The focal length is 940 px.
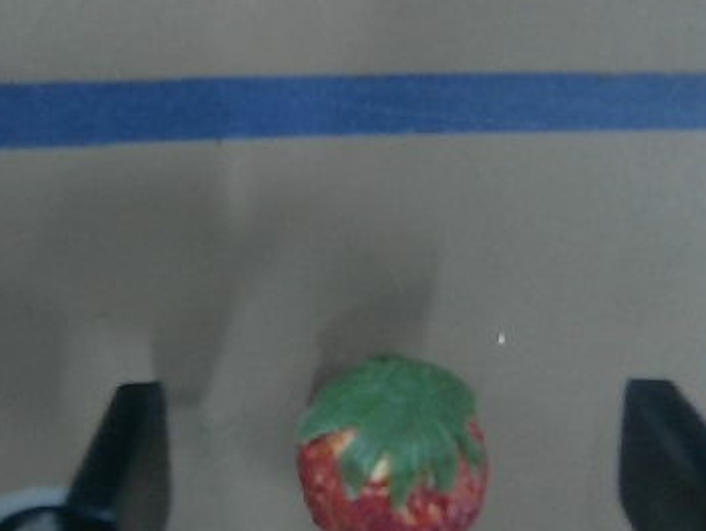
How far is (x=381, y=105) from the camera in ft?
0.48

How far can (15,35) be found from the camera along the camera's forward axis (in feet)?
0.42

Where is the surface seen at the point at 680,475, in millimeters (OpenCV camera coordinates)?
(43, 28, 128)

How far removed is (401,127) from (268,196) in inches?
0.93

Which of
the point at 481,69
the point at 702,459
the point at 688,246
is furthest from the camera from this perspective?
the point at 688,246

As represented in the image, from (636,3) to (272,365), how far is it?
0.08 m

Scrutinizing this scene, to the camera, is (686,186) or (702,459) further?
(686,186)

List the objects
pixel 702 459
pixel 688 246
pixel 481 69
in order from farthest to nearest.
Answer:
pixel 688 246
pixel 481 69
pixel 702 459

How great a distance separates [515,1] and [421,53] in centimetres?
1.6

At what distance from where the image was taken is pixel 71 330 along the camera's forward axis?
0.15 meters

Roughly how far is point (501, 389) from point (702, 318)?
3.9 centimetres

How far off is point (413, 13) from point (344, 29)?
0.035ft

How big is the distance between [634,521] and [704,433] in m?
0.03

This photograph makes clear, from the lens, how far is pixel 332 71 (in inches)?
5.55

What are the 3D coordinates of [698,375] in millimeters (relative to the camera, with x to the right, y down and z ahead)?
(65, 21, 182)

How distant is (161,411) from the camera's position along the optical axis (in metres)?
0.15

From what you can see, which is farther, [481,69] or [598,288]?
[598,288]

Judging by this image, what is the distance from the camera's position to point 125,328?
153mm

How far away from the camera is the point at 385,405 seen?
0.15 m

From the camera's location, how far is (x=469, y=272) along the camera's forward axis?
0.16m

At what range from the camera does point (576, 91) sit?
0.494ft

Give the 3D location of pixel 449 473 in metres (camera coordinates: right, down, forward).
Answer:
(0.015, 0.032, 0.149)
